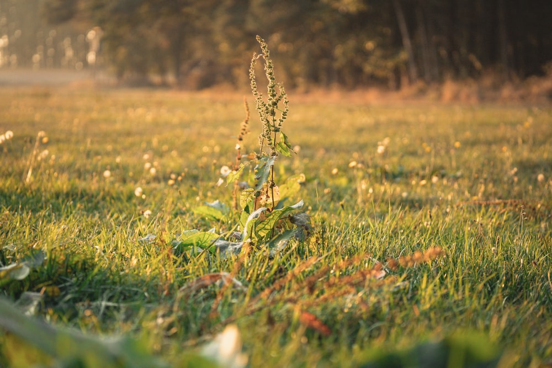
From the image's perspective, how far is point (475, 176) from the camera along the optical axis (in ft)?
14.9

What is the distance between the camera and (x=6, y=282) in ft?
5.82

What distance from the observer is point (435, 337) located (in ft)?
4.66

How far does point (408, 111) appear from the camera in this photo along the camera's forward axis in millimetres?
14195

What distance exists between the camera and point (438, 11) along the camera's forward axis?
973 inches

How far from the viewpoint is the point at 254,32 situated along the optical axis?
3034 cm

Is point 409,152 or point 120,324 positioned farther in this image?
point 409,152

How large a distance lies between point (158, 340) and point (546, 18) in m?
27.5

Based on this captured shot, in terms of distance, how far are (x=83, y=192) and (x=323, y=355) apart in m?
2.90

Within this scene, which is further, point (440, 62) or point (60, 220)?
point (440, 62)

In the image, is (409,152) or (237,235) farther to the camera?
(409,152)

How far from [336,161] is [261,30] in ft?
79.3

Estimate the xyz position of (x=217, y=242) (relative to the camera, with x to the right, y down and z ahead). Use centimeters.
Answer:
(-27, 28, 228)

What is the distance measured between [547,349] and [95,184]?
342 cm

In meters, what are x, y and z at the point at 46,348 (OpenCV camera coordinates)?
(-0.51, 0.36, 1.07)

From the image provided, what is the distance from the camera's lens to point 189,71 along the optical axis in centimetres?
3669

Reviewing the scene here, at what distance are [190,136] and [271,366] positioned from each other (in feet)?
23.7

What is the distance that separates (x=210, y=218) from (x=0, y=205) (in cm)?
141

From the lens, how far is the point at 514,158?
5.75 m

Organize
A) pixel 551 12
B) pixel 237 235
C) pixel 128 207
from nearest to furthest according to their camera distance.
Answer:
pixel 237 235 < pixel 128 207 < pixel 551 12

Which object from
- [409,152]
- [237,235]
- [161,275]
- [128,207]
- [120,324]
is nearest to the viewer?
[120,324]

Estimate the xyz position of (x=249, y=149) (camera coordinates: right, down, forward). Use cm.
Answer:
(-36, -47, 651)

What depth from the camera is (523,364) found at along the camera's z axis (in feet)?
4.79
